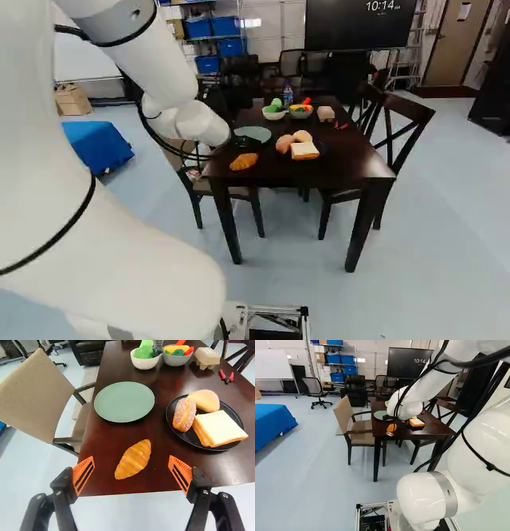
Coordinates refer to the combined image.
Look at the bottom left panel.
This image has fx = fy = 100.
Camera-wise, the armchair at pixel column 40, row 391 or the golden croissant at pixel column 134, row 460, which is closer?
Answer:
That's the golden croissant.
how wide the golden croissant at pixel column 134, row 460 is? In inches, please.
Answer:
Something like 2.6 in.
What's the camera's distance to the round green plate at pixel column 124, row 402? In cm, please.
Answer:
Its depth is about 41.3 cm.
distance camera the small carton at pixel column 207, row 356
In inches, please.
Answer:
Its depth is about 18.6 in.
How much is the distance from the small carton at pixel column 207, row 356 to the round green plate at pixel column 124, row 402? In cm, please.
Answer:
approx 50.6 cm
